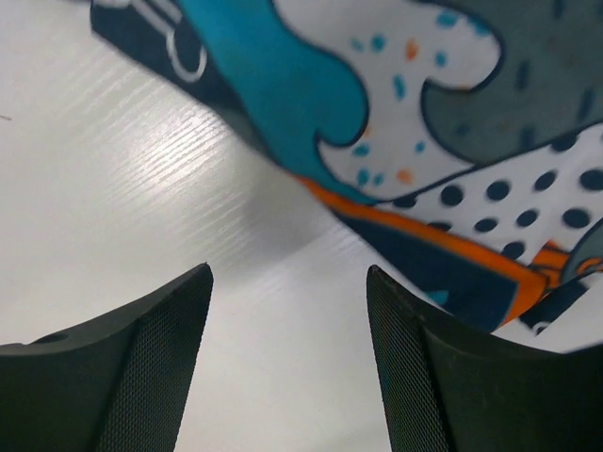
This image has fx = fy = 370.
In this image, the depth of the surface at (x=303, y=318) is roughly 200 mm.
In this image, the depth of the surface at (x=17, y=250) is roughly 185 mm.
In this image, the depth of the surface at (x=562, y=57) is roughly 139 mm.
